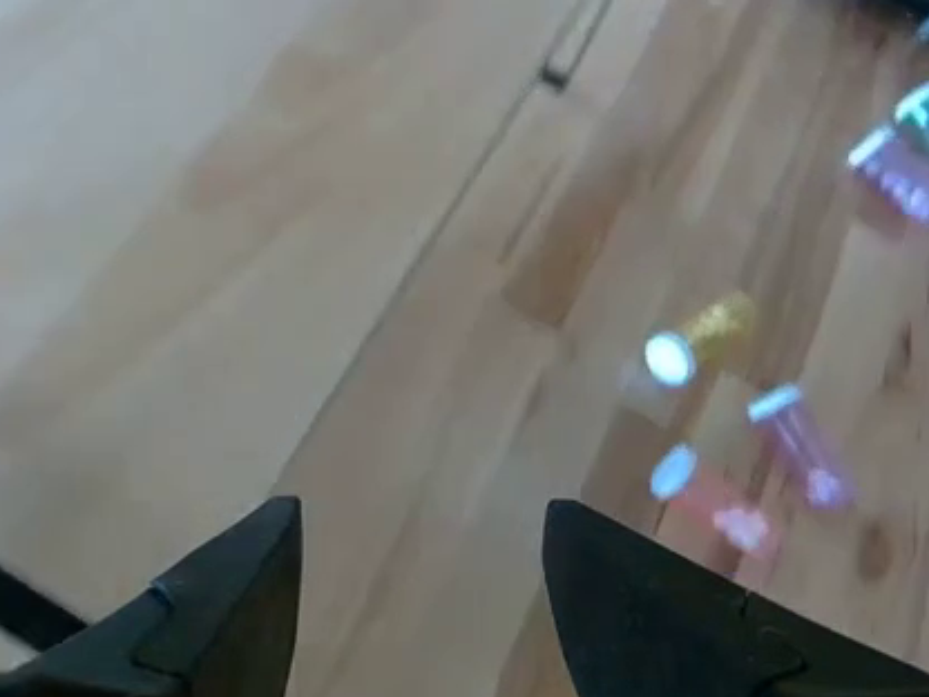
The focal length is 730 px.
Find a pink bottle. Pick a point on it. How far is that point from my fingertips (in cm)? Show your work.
Where the fingertips would meet: pixel (437, 534), depth: about 11.0 cm
Pink bottle: pixel (780, 416), depth: about 38.1 cm
Ahead = object depth - fingertip depth = 38.1 - 11.0 = 27.1 cm
Right of the fingertips: about 20.7 cm
Down from the fingertips: about -1.5 cm
Total distance = sqrt(ahead^2 + right^2 + down^2) = sqrt(27.1^2 + 20.7^2 + (-1.5)^2) = 34.1 cm
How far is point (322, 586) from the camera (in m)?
0.336
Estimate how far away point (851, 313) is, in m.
0.419
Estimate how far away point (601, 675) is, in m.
0.086
